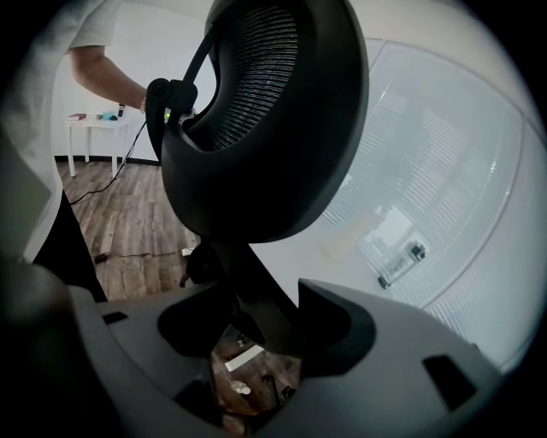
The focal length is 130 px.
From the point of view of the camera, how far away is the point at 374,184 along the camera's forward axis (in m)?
0.562

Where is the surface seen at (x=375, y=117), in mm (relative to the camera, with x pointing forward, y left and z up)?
(509, -598, 579)

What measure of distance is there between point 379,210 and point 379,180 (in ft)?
0.513

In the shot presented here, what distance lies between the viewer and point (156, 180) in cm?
155.3

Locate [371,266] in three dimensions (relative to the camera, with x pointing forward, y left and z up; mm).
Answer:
(541, -507, -246)

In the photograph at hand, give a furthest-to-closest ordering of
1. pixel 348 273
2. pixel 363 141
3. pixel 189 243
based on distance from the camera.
pixel 189 243 > pixel 363 141 > pixel 348 273

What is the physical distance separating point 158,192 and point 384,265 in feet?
7.804

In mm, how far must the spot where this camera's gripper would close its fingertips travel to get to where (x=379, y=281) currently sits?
691

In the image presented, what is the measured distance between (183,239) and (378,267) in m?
1.576

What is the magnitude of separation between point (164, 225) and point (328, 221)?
154.6cm

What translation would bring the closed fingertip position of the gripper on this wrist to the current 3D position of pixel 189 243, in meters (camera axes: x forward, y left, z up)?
(1.070, 0.832, -0.205)

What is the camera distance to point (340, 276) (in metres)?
0.415

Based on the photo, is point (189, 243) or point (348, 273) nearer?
point (348, 273)

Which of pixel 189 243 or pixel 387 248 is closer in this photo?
pixel 387 248

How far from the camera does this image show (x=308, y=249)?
0.451 metres

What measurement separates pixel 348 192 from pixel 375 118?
0.484 meters

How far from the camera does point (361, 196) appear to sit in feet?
2.017

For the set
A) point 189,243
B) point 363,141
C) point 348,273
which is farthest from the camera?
point 189,243

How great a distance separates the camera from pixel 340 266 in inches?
18.16

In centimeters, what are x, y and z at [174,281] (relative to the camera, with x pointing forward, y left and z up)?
(83.8, 78.3, -51.6)

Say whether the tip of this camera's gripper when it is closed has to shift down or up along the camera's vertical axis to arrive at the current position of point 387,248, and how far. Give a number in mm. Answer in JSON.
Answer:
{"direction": "down", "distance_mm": 100}

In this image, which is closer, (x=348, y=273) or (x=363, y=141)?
(x=348, y=273)

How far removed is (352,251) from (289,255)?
41.1 cm

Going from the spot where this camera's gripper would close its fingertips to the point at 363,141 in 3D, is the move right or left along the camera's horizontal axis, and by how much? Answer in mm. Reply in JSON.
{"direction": "right", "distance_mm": 530}

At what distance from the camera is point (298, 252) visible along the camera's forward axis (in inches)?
16.21

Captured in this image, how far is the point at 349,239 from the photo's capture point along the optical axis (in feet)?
2.000

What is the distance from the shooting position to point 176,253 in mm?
1018
